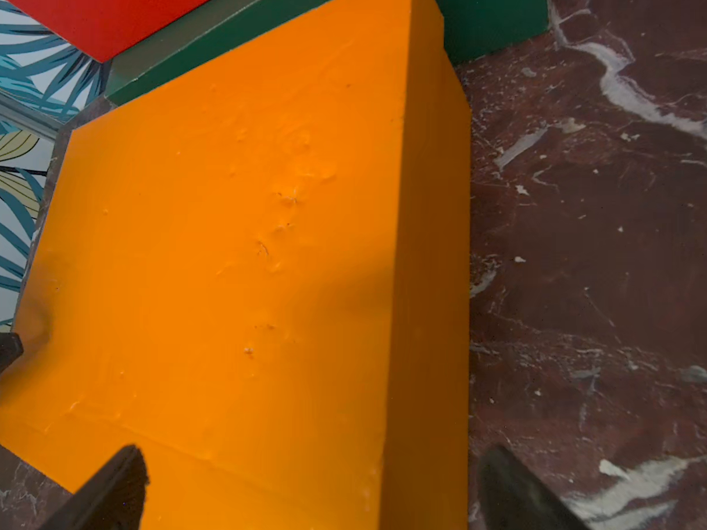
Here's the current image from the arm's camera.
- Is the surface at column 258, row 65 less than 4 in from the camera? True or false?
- False.
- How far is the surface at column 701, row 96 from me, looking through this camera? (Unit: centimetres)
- 21.8 cm.
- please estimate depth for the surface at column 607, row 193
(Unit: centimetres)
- 22.9 cm.
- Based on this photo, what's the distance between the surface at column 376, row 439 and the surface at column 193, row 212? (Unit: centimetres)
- 15.1 cm.
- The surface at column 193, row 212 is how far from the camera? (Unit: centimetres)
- 21.6 cm.
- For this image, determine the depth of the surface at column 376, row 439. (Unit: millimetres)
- 142 mm.
